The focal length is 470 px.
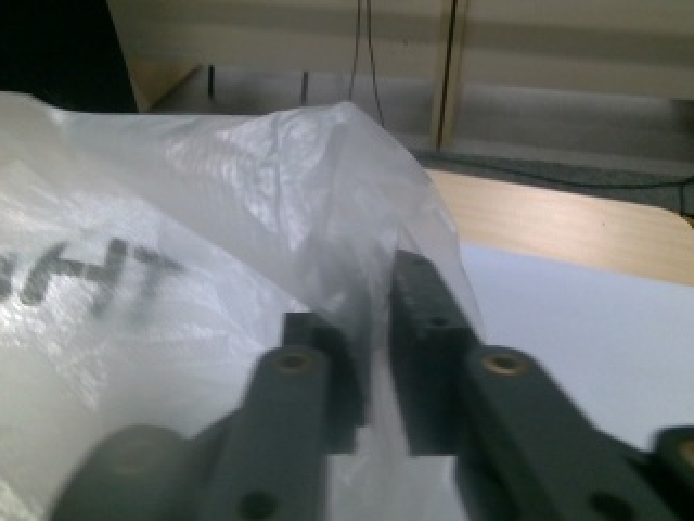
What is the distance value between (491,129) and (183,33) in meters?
1.053

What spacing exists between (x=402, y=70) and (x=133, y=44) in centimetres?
93.6

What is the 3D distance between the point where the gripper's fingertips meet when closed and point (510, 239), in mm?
263

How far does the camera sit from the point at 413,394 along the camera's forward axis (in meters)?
0.079

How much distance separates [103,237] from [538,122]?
1.609 meters

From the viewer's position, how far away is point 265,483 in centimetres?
5.0

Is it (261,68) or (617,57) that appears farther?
(261,68)

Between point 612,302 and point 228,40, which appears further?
point 228,40

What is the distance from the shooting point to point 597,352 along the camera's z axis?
252mm

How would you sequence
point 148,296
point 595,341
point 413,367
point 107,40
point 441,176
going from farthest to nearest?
1. point 107,40
2. point 441,176
3. point 595,341
4. point 148,296
5. point 413,367

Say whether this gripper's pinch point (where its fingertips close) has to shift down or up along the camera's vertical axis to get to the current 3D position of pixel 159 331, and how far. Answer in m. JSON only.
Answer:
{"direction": "down", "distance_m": 0.027}

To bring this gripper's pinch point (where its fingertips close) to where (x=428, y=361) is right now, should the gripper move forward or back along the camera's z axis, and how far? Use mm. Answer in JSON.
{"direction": "back", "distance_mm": 35}

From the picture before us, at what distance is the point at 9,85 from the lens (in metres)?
0.959

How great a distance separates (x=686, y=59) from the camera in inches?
46.66

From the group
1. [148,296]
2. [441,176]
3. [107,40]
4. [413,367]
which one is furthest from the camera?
[107,40]

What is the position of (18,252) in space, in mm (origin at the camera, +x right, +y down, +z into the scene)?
(-160, -4, 221)

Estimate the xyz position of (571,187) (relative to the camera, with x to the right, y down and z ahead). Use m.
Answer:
(0.644, -0.209, 1.380)

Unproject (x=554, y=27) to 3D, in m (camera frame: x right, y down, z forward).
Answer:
(0.526, -0.594, 1.214)

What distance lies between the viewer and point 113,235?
0.751 ft

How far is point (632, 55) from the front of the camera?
121.2cm

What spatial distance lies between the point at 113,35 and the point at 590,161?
1401 mm

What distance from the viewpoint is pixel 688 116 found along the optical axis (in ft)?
5.087

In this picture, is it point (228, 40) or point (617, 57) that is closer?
point (617, 57)

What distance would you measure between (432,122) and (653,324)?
131.2 cm

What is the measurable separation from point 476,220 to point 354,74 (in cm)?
120.5

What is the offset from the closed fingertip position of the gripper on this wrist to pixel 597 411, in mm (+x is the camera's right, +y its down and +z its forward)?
(115, 66, 116)

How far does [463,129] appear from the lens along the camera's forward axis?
1591 mm
